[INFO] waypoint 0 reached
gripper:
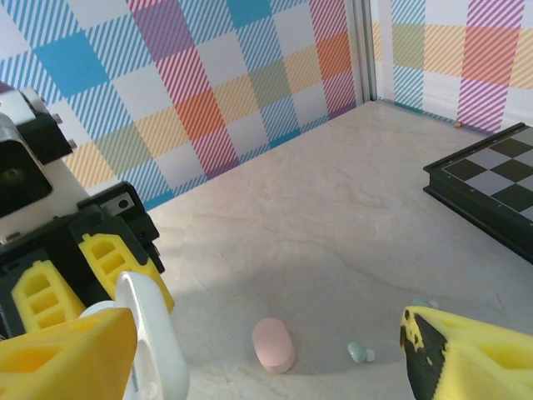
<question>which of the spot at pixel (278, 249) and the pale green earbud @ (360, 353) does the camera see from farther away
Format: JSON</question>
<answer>{"value": "spot at pixel (278, 249)"}</answer>
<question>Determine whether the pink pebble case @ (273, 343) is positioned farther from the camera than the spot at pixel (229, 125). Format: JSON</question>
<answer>{"value": false}</answer>
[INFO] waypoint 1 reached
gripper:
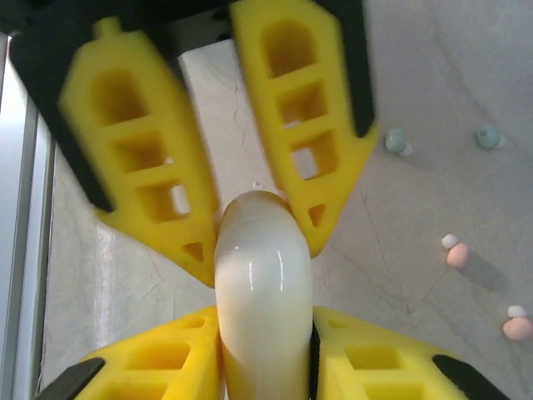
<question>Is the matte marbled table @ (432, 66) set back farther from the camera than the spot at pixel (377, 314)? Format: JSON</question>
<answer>{"value": true}</answer>
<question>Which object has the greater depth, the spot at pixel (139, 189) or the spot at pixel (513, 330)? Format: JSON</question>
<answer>{"value": "spot at pixel (513, 330)"}</answer>
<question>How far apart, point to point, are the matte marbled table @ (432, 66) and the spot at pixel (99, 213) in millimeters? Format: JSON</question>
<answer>{"value_mm": 340}</answer>
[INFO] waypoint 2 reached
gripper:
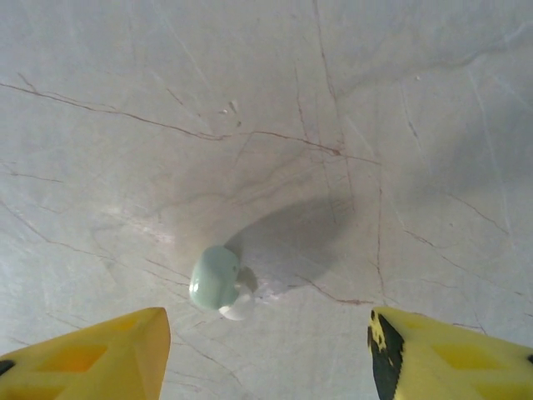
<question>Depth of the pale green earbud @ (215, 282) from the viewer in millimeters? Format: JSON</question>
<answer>{"value_mm": 107}</answer>
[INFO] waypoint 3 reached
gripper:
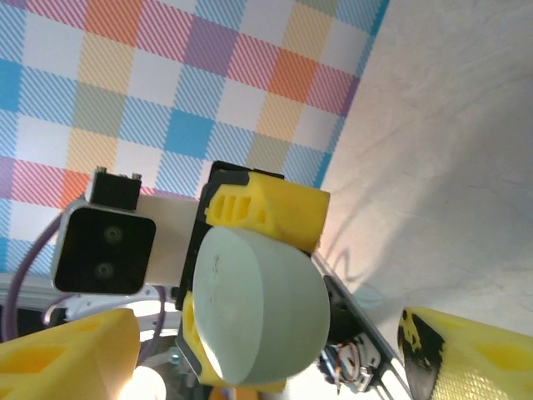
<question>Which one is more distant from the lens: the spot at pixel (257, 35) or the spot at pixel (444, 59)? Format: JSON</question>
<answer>{"value": "spot at pixel (257, 35)"}</answer>
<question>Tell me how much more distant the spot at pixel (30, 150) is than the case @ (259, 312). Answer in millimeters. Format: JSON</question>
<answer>{"value_mm": 544}</answer>
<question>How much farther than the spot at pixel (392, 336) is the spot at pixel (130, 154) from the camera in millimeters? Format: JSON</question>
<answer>{"value_mm": 235}</answer>
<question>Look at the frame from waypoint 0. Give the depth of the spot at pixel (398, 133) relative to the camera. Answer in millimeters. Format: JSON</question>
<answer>{"value_mm": 657}</answer>
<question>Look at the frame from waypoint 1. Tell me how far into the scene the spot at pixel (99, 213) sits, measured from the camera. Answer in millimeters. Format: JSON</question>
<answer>{"value_mm": 74}</answer>
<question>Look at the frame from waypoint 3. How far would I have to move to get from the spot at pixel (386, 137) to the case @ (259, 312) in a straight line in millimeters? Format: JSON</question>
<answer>{"value_mm": 513}</answer>
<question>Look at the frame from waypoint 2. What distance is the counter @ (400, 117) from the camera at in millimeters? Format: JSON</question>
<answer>{"value_mm": 97}</answer>
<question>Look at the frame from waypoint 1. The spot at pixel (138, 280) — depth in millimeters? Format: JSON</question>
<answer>{"value_mm": 249}</answer>
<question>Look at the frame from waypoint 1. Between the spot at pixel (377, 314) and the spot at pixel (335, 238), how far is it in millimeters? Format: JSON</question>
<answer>{"value_mm": 68}</answer>
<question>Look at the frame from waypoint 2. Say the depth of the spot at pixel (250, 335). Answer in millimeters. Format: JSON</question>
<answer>{"value_mm": 123}</answer>
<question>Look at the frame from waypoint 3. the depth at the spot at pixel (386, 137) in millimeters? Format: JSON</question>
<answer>{"value_mm": 532}</answer>
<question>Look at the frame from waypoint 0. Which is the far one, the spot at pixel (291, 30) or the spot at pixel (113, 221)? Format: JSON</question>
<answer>{"value": "spot at pixel (291, 30)"}</answer>
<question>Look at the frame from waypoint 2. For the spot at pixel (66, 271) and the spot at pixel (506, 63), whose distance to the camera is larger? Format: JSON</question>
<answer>{"value": "spot at pixel (66, 271)"}</answer>
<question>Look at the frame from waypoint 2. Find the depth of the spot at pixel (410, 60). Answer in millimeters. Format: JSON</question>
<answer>{"value_mm": 92}</answer>
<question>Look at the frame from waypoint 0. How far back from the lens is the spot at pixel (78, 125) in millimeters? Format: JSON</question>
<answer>{"value_mm": 619}</answer>
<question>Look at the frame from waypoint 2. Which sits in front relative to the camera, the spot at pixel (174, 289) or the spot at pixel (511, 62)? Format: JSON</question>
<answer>{"value": "spot at pixel (511, 62)"}</answer>
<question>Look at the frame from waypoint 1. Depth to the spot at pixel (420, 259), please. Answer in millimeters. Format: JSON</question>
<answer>{"value_mm": 273}</answer>
